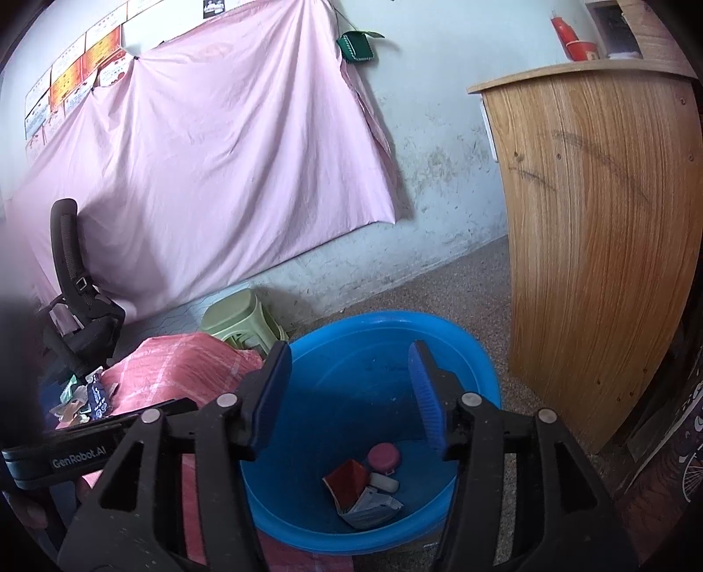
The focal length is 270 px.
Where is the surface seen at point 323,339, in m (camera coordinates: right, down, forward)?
(-0.029, 0.073, 0.326)

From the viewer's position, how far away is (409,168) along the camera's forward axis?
3.437 feet

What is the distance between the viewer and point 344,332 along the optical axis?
32.6cm

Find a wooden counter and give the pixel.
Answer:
(602,247)

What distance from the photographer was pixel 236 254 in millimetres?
981

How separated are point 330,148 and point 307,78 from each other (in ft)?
0.986

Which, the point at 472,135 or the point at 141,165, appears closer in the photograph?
the point at 141,165

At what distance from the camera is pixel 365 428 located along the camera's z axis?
0.378 metres

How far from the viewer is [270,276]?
1087 millimetres

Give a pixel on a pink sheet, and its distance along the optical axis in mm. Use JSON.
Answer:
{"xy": [211, 176], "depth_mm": 855}

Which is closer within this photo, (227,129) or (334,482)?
(334,482)

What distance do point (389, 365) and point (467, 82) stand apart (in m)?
1.315

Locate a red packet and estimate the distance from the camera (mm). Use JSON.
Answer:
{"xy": [349, 478], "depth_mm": 328}

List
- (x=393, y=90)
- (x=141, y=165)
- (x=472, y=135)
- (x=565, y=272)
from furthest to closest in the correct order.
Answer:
(x=472, y=135) → (x=393, y=90) → (x=141, y=165) → (x=565, y=272)

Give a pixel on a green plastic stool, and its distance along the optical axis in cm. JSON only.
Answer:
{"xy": [240, 324], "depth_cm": 84.3}

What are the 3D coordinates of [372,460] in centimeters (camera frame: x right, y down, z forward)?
(4.1, 29.4, 36.7)

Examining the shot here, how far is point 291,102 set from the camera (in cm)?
81.0

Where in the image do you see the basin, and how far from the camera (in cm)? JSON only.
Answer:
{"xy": [479, 374], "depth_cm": 19.3}

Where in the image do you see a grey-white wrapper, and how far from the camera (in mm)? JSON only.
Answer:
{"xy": [371, 511], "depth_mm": 273}

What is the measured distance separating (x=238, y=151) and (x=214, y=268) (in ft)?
1.516

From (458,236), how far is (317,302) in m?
0.737

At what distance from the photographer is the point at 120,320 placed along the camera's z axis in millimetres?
775

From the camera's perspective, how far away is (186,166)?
81.9 cm
